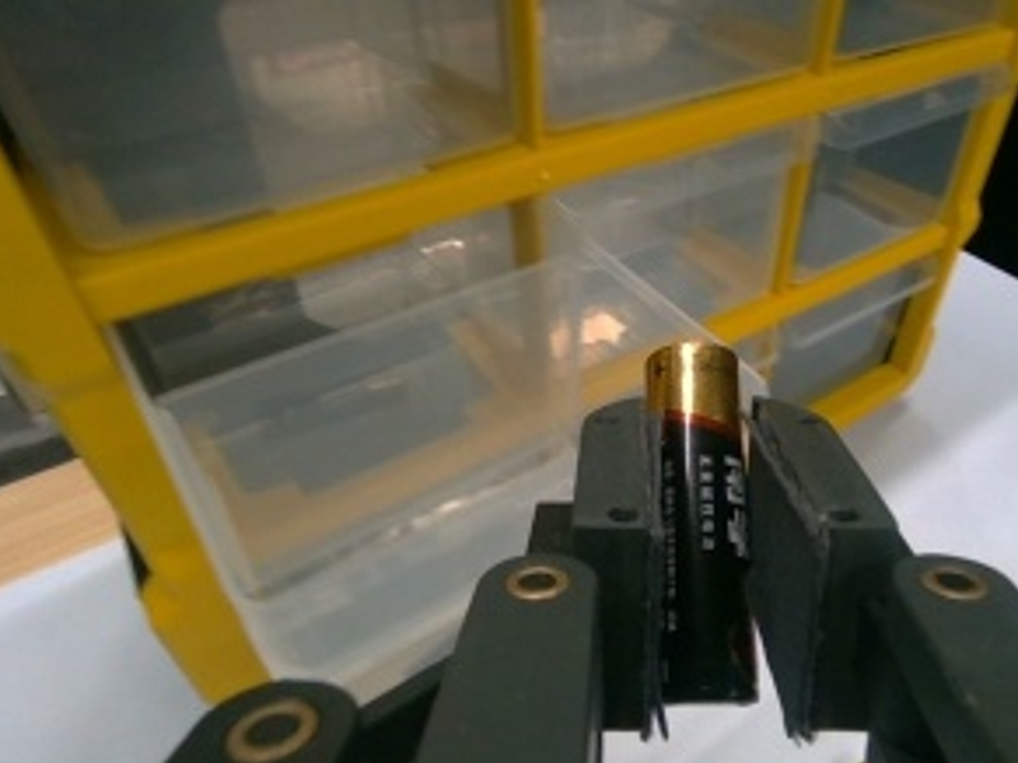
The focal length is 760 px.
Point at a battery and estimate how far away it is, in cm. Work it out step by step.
Pixel: (708, 659)
Edge pixels: (693, 344), (708, 700)
Apparent span = √((708 − 693)² + (700 − 344)²) = 356 px
Actual span ≈ 4.3 cm
Distance from the camera = focal length × actual span ÷ apparent span = 760 × 4.3 ÷ 356 = 9.2 cm
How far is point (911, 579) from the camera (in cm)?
7.0
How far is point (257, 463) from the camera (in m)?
0.192
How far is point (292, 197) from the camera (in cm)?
18.7
